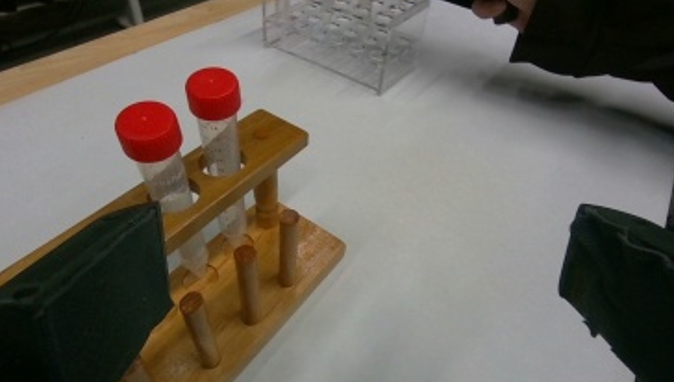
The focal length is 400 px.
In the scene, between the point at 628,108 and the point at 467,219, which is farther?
the point at 628,108

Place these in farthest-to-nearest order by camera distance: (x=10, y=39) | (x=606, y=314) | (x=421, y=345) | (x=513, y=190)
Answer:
(x=10, y=39) → (x=513, y=190) → (x=421, y=345) → (x=606, y=314)

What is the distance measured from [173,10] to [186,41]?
5.691 ft

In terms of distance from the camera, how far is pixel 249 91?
0.39 metres

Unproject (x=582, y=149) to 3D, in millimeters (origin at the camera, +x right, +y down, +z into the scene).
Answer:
(224, -38, 373)

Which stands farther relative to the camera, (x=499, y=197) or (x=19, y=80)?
(x=19, y=80)

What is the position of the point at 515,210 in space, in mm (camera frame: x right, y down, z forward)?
(136, 15, 309)

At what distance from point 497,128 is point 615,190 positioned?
0.11 metres

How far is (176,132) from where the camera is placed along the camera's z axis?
0.14 meters

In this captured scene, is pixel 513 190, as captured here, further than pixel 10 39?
No

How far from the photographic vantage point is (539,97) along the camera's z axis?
1.419 feet

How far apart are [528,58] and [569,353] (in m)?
0.27

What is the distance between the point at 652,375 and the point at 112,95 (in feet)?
1.37

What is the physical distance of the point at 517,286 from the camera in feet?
0.85

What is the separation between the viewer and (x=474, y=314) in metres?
0.24

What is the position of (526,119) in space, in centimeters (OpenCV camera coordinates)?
(18.6, -7.0, 40.0)

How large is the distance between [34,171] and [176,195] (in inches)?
8.25

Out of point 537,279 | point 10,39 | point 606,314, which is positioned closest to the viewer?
point 606,314

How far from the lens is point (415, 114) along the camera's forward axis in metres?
0.39

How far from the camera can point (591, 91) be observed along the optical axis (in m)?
0.45

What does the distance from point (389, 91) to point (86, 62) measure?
1.109ft

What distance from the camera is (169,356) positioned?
193 millimetres

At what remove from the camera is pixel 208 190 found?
0.589 feet
